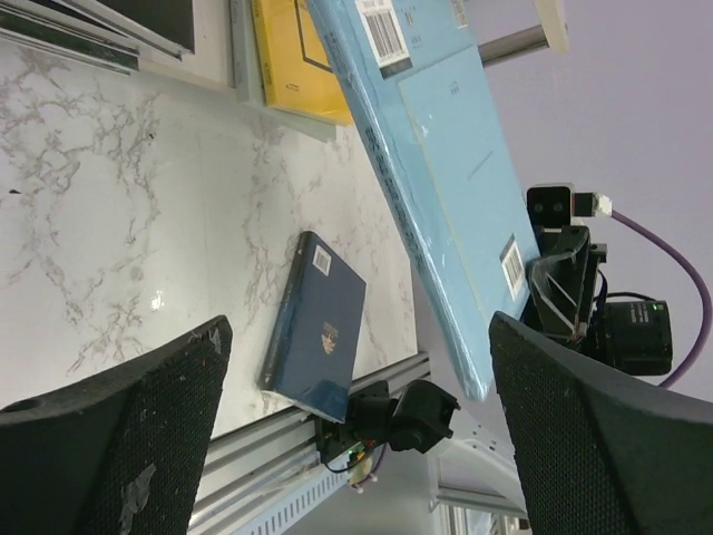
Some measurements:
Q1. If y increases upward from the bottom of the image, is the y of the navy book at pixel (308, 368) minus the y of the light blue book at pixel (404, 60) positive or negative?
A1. Negative

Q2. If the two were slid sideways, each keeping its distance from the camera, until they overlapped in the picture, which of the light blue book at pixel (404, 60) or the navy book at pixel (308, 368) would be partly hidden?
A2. The navy book

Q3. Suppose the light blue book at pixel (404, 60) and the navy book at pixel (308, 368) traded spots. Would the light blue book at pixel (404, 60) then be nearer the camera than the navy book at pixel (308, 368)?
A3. No

